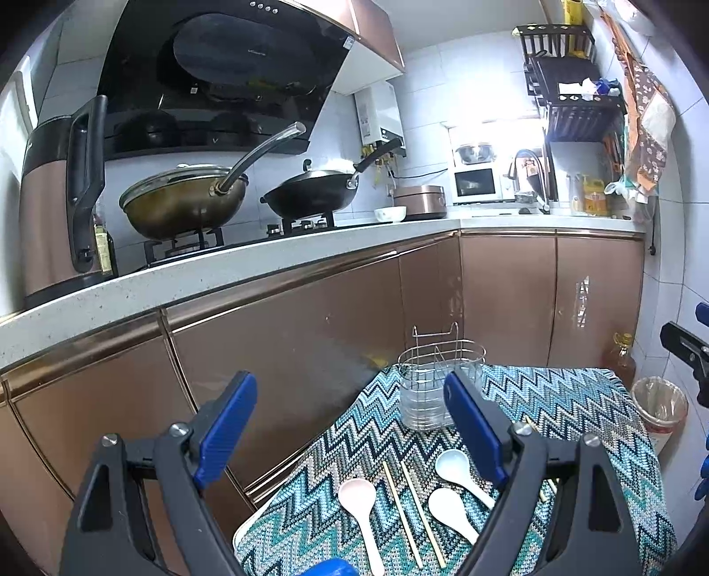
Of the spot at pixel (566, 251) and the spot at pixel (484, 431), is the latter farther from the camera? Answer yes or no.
No
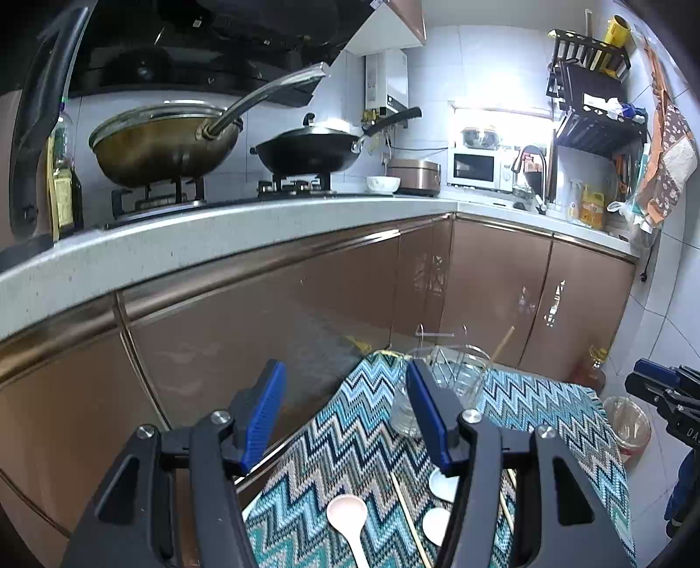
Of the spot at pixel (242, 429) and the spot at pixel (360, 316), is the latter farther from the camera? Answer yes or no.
Yes
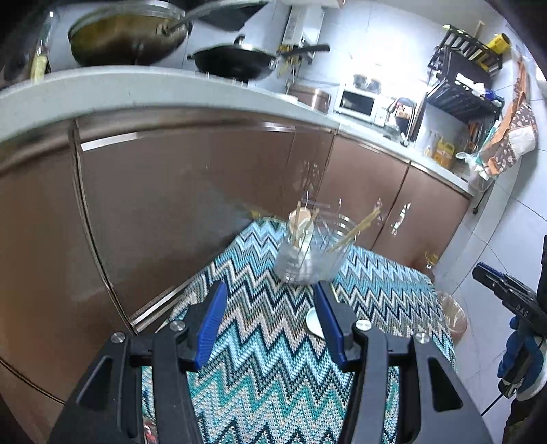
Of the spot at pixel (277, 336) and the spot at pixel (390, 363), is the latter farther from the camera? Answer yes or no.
No
